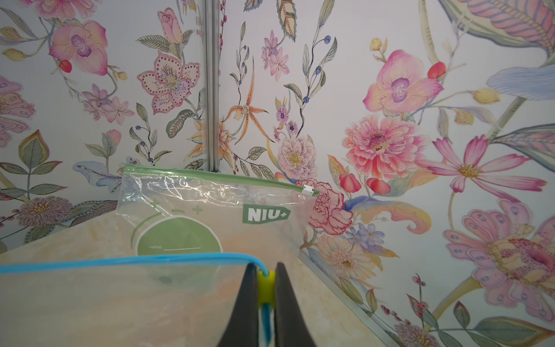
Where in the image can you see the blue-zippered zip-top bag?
(119,300)

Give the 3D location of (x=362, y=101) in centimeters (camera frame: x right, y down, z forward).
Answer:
(15.8, -10.5, 33.4)

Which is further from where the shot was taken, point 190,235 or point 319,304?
point 319,304

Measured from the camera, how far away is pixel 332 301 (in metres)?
0.447

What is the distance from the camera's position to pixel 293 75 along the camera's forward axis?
0.410 meters

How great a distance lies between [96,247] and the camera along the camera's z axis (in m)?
0.456

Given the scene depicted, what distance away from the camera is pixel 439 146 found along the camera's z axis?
0.922 feet

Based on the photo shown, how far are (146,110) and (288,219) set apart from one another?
0.492 metres

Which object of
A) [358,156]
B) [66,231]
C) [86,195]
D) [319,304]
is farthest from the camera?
[86,195]

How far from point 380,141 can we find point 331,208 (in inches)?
7.00

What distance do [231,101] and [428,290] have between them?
608 millimetres

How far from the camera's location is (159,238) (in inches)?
9.83

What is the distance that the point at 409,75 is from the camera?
28.2cm

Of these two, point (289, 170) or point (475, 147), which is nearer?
point (475, 147)

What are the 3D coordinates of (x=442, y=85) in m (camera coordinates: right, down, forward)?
(0.231, -0.102, 0.261)

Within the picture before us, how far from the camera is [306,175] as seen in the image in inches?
18.33

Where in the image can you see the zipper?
(119, 260)

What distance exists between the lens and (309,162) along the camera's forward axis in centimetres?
44.9

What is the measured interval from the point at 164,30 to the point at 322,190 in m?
0.524
